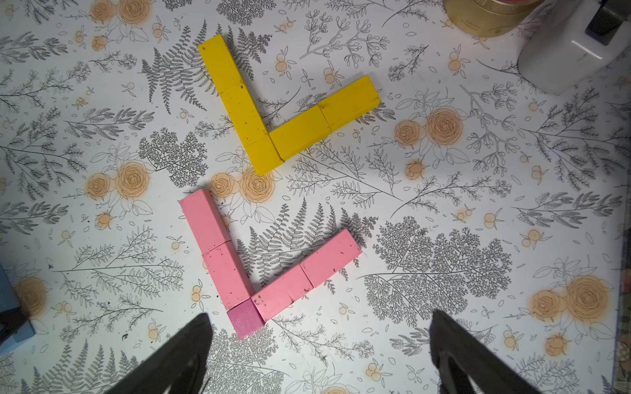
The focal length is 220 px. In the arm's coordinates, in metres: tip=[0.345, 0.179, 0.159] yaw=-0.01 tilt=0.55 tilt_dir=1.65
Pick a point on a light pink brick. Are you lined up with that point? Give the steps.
Light pink brick: at (202, 215)
Going straight down, the gripper lands at: (327, 263)
Error right in the picture ≈ -0.134 m
Error up in the picture ≈ 0.045 m
Picture right, in the arm's axes = (cos(yaw), sin(yaw)) = (cos(-0.01), sin(-0.01)) = (1.000, -0.010)
Picture up, in the arm's axes = (-sin(yaw), cos(yaw)) = (0.010, 1.000)
Move = error right * picture right + error up * picture up = -0.134 * (1.000, -0.010) + 0.045 * (0.010, 1.000) = (-0.134, 0.046) m
New position = tip + move = (0.345, 0.179) + (-0.134, 0.046) = (0.211, 0.225) m
Length of the move = sqrt((-0.134)^2 + 0.046^2) = 0.142 m
Lined up (within 0.02 m)? 0.142 >= 0.02, so no
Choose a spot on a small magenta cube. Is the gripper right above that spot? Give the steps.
Small magenta cube: at (246, 320)
Going straight down, the gripper lands at: (327, 263)
Error right in the picture ≈ -0.083 m
Error up in the picture ≈ -0.057 m
Picture right, in the arm's axes = (cos(yaw), sin(yaw)) = (cos(-0.01), sin(-0.01)) = (1.000, -0.010)
Picture up, in the arm's axes = (-sin(yaw), cos(yaw)) = (0.010, 1.000)
Move = error right * picture right + error up * picture up = -0.083 * (1.000, -0.010) + (-0.057) * (0.010, 1.000) = (-0.084, -0.056) m
New position = tip + move = (0.345, 0.179) + (-0.084, -0.056) = (0.261, 0.123) m
Length of the move = sqrt((-0.084)^2 + (-0.056)^2) = 0.101 m
Lined up (within 0.02 m)? 0.101 >= 0.02, so no
